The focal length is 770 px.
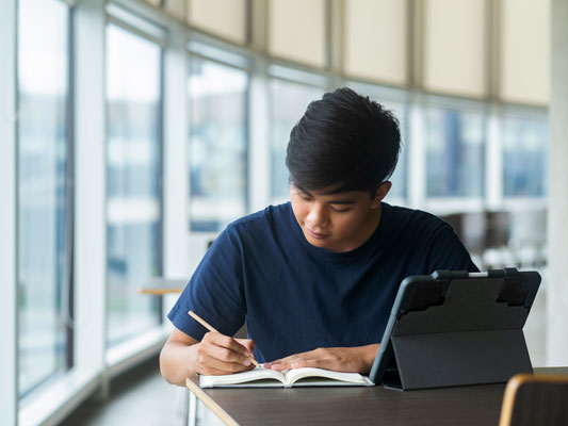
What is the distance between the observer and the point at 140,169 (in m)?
5.05

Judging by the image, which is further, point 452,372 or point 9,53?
point 9,53

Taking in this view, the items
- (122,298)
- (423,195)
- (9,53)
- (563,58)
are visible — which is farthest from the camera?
(423,195)

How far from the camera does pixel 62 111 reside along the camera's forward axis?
395cm

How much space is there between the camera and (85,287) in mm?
4088

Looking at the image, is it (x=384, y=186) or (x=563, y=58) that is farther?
(x=563, y=58)

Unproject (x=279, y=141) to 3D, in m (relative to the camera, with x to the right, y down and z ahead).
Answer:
(-0.04, -0.64, 6.88)

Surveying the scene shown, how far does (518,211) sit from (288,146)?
7.25 metres

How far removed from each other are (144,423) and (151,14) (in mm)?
2456

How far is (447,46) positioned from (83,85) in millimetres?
6025

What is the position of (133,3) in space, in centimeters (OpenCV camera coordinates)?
(-86, -120, 440)

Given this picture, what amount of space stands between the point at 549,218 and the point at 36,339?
2.59 meters

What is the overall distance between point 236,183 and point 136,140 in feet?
4.61

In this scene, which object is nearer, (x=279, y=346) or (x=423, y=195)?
(x=279, y=346)

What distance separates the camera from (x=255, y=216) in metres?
1.71

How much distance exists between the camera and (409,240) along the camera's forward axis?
1.69 metres

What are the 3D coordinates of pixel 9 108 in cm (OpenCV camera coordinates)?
(-101, -38, 281)

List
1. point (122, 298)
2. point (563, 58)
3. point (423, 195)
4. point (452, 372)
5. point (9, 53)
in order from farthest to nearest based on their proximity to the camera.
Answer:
point (423, 195) > point (122, 298) > point (563, 58) > point (9, 53) > point (452, 372)

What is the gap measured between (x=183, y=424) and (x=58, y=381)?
0.82m

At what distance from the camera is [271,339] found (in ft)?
5.43

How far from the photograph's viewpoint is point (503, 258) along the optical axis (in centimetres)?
960

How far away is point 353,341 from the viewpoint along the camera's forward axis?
162 cm

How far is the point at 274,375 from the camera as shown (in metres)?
1.40
